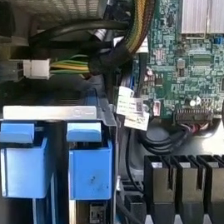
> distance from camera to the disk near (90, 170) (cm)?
Looks like 16.1cm.
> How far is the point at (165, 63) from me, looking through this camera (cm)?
It's roughly 29.4cm from the lens.
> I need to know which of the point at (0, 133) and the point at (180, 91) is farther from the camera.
The point at (180, 91) sits farther back.
